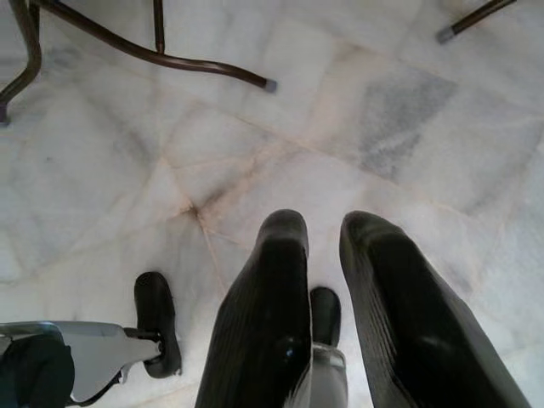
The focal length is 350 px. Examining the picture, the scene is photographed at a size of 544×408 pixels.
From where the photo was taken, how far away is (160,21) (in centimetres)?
66.0

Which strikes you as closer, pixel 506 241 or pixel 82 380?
pixel 82 380

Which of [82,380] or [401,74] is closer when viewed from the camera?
[82,380]

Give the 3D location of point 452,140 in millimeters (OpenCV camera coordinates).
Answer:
(357, -122, 681)

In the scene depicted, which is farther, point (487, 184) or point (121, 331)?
point (487, 184)

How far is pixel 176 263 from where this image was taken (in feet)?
2.277

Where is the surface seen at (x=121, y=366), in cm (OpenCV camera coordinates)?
(-20.8, 22.6, 47.0)

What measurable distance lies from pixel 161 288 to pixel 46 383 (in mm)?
347

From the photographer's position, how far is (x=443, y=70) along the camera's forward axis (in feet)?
2.332

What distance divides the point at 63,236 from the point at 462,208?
81.8cm

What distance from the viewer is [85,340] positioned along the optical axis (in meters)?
0.390

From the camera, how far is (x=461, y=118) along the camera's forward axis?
68.7 cm

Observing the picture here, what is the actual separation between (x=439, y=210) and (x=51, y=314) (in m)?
0.806

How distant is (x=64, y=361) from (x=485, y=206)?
0.704 m

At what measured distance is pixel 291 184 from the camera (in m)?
0.700

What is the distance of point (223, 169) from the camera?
720 millimetres

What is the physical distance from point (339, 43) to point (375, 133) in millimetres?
221

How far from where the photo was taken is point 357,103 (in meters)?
0.716

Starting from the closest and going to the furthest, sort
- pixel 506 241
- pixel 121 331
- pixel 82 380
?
pixel 82 380 → pixel 121 331 → pixel 506 241

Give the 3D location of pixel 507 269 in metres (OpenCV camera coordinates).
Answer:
(0.430, 0.124, 0.630)

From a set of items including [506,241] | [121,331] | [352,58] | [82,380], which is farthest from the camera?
[352,58]

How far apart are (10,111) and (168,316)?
0.659 meters

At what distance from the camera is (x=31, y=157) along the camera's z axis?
797 millimetres
